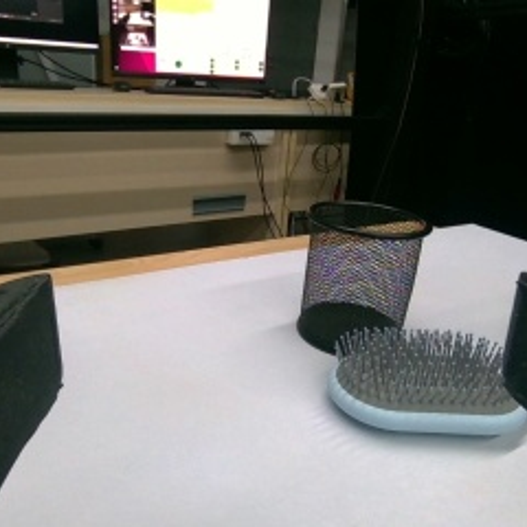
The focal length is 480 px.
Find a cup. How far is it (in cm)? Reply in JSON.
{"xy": [365, 236], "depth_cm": 31.6}
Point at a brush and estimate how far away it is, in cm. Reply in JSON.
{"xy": [418, 378], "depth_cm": 28.6}
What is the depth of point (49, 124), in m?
1.056
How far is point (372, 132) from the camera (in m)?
1.560
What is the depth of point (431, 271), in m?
0.529
